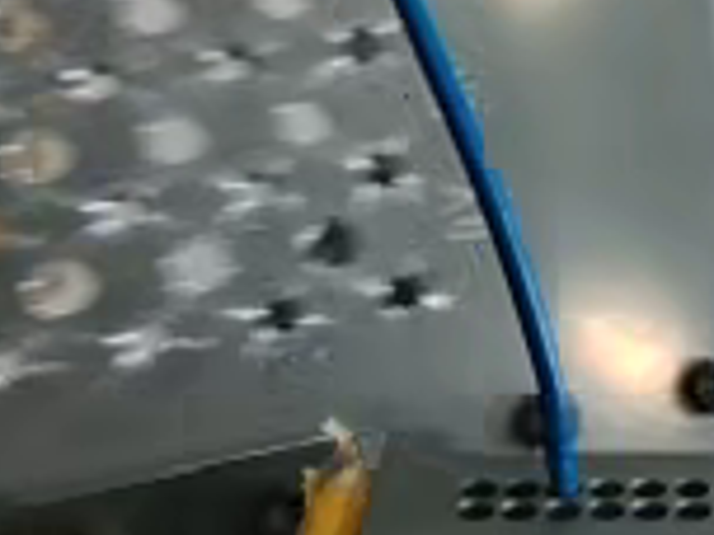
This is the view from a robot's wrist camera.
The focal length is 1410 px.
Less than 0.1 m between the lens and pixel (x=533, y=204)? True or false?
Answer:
false
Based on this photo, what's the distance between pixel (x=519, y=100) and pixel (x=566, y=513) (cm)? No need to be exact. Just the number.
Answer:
13
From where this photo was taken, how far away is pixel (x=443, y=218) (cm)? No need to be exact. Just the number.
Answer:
23
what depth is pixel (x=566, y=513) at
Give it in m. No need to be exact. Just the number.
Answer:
0.12
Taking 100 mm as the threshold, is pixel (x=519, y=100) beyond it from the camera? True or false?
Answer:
true
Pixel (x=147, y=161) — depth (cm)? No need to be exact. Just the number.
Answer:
23
